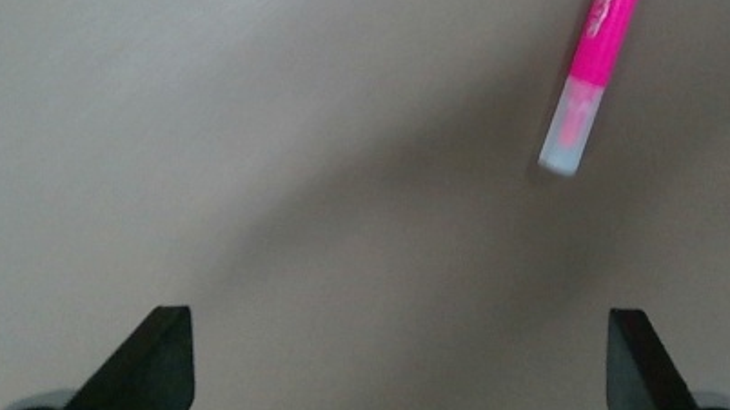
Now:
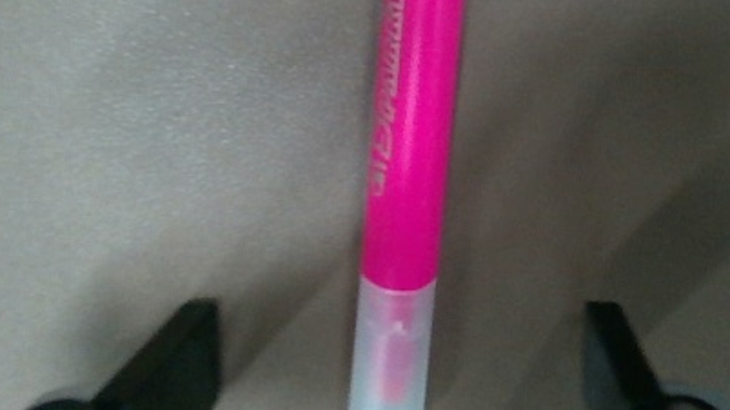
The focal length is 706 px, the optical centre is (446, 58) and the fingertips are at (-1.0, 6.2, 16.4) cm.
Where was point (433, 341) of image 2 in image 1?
[595, 119]
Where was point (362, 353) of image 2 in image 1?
[558, 116]
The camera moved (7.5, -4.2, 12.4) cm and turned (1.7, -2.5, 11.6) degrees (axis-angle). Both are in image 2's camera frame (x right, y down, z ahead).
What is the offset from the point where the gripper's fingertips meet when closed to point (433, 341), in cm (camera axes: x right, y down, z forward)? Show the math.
In image 1: (595, 119)
Lens distortion: small
Without the rotation = (595, 119) rotated by (-1.7, 2.5, -11.6) degrees = (639, 106)
Parallax in y = 106 − 341 = -235 px
Pixels from centre = 106 − 58 = 48 px
Depth = (focal length × move down − pixels from centre × move ahead) / parallax = (706 × (-4.2) − 48 × 12.4) / (-235) = (-2965.2 − 595.2) / (-235) = -3560.4 / (-235) = 15.2 cm
Right of the camera = (x − centre x) × depth / focal length = (433 − 446) × 15.2 / 706 = -0.3 cm
Down from the camera = (y − centre y) × depth / focal length = (341 − 58) × 15.2 / 706 = 6.1 cm
From the fingertips = (right, down, depth) − fingertips = (-0.3, 6.1, 15.2) − (-1.0, 6.2, 16.4) = (0.7, -0.1, -1.2) cm
Between the fingers? yes
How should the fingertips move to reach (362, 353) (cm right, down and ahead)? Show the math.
In image 1: (558, 116)
Lens distortion: small
Without the rotation = (558, 116) rotated by (-1.7, 2.5, -11.6) degrees = (602, 110)
Parallax in y = 110 − 353 = -243 px
Pixels from centre = 110 − 58 = 52 px
Depth = (focal length × move down − pixels from centre × move ahead) / parallax = (706 × (-4.2) − 52 × 12.4) / (-243) = (-2965.2 − 644.8) / (-243) = -3610 / (-243) = 14.9 cm
Right of the camera = (x − centre x) × depth / focal length = (362 − 446) × 14.9 / 706 = -1.8 cm
Down from the camera = (y − centre y) × depth / focal length = (353 − 58) × 14.9 / 706 = 6.2 cm
From the fingertips = (right, down, depth) − fingertips = (-1.8, 6.2, 14.9) − (-1.0, 6.2, 16.4) = (-0.8, 0.0, -1.5) cm
Between the fingers? yes
